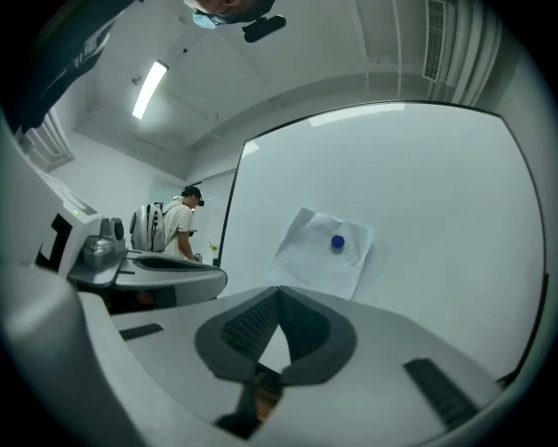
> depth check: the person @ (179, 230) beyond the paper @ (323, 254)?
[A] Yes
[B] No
A
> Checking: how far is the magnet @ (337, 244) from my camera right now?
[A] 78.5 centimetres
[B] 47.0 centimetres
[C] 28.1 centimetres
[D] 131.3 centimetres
C
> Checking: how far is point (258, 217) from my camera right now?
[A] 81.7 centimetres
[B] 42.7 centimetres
B
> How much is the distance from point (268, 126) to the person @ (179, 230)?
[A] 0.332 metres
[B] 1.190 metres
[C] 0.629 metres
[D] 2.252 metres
D
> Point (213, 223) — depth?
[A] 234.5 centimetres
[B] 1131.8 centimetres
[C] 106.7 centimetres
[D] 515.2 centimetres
A
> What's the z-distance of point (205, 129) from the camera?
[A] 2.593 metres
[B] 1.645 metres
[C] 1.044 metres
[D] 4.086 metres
A
